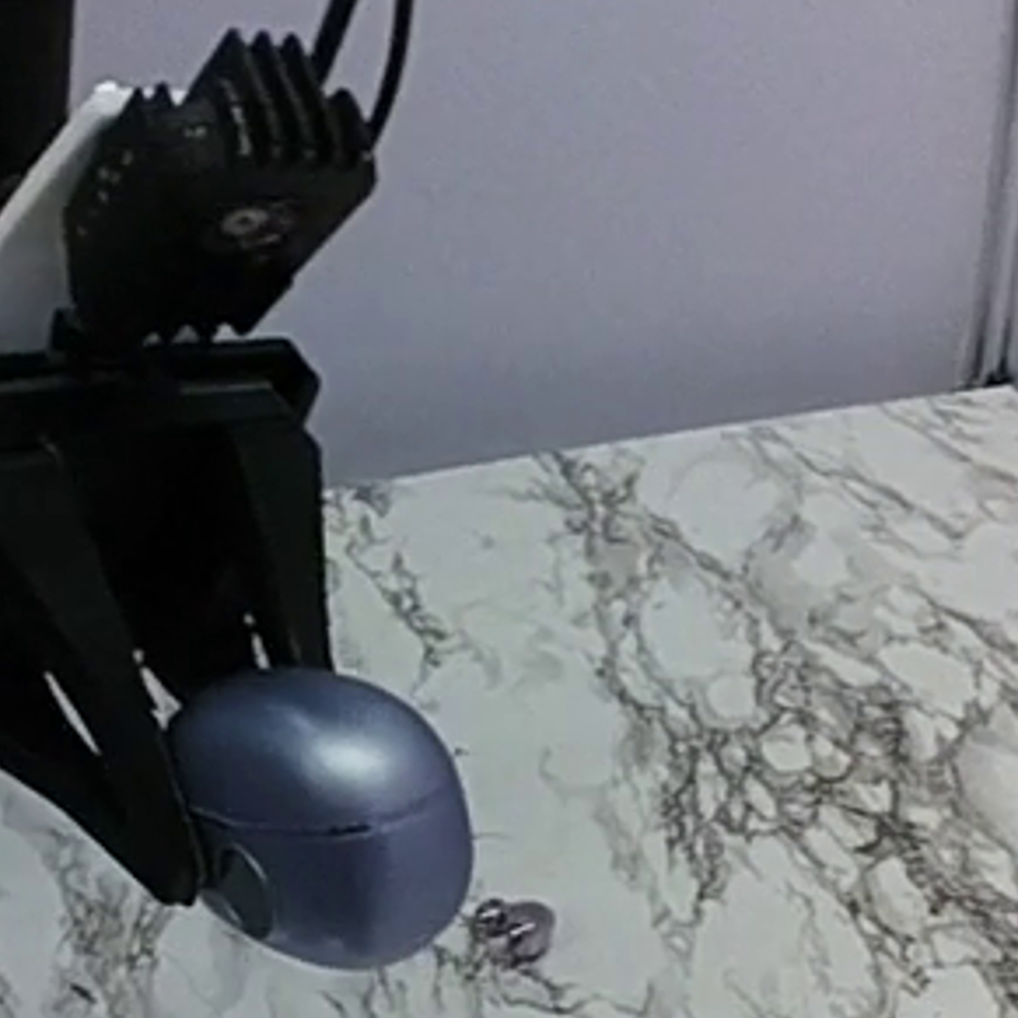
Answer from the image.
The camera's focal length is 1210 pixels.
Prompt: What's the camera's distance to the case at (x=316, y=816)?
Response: 17.0 centimetres

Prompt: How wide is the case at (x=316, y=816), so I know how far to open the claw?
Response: 4.2 centimetres

